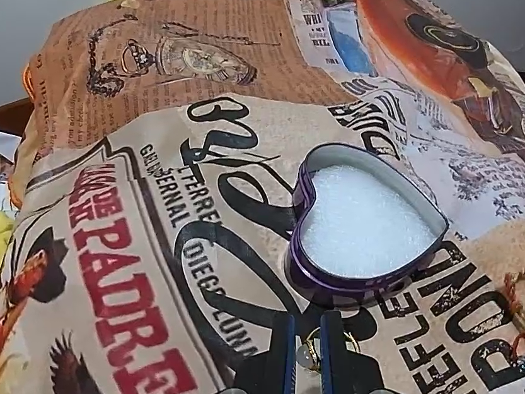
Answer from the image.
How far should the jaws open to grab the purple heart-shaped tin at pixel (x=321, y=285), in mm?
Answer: Roughly 87mm
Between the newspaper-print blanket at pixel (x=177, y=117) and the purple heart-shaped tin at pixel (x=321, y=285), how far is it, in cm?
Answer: Roughly 23.5cm
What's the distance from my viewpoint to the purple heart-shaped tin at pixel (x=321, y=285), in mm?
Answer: Roughly 210mm
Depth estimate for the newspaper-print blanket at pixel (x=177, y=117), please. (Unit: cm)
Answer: Roughly 34.7cm
